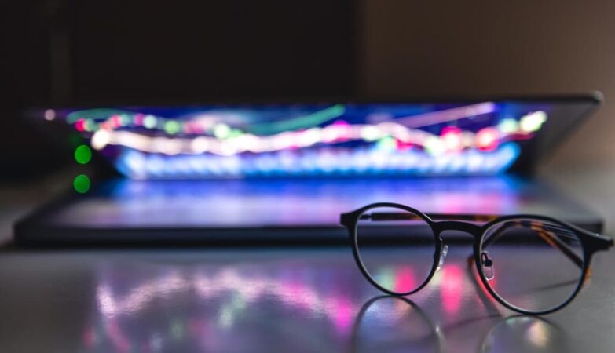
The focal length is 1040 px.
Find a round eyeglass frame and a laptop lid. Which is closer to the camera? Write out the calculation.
Round eyeglass frame: at (477, 233), depth ≈ 49.1 cm
Laptop lid: at (322, 136), depth ≈ 66.8 cm
Comparison: 49.1 < 66.8
Answer: round eyeglass frame
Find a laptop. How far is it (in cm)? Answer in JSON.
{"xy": [301, 167], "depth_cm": 69.7}
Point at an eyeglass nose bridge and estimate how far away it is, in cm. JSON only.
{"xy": [458, 227], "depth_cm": 49.5}
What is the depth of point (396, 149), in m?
0.675
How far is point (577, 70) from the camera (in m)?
0.795
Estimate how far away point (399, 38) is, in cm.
80.7
